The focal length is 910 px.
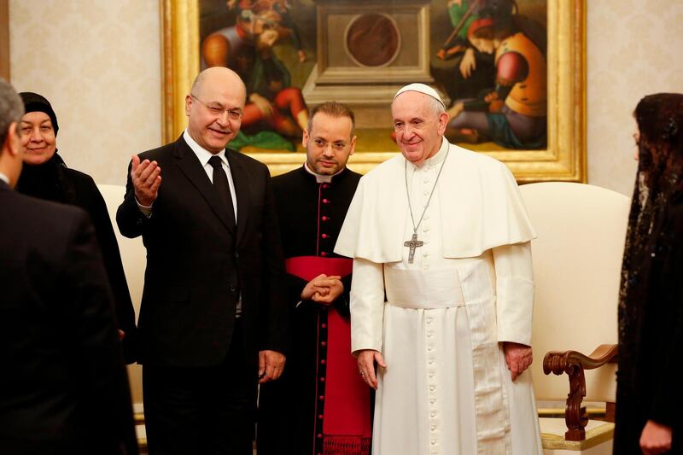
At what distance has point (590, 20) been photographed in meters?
5.84

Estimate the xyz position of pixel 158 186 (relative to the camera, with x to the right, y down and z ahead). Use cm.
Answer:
(-70, -16, 349)

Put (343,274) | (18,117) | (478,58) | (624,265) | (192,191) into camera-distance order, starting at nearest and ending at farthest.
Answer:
1. (18,117)
2. (624,265)
3. (192,191)
4. (343,274)
5. (478,58)

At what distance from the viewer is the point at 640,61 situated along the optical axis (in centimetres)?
585

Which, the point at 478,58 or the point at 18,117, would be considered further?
the point at 478,58

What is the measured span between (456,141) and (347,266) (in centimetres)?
165

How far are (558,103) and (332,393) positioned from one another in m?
2.52

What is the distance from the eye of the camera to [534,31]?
18.8 feet

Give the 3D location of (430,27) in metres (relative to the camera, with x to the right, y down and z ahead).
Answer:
(0.56, -1.26, 5.75)

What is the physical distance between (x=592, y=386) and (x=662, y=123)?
218cm

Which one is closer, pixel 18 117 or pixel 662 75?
pixel 18 117

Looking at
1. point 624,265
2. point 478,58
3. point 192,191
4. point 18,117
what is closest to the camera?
point 18,117

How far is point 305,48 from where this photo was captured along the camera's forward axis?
18.9ft

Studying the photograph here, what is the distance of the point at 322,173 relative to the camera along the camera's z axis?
4.52 meters

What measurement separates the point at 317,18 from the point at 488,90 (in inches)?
46.3

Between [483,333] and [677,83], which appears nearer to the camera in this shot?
[483,333]

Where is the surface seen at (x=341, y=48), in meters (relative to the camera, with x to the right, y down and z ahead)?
(0.00, -1.13, 5.75)

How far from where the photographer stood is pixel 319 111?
4430mm

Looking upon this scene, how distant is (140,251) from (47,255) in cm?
284

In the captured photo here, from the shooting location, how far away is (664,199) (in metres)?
2.77

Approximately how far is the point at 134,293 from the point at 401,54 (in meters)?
2.24

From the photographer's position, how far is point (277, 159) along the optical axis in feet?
18.8

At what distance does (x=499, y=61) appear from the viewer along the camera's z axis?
226 inches
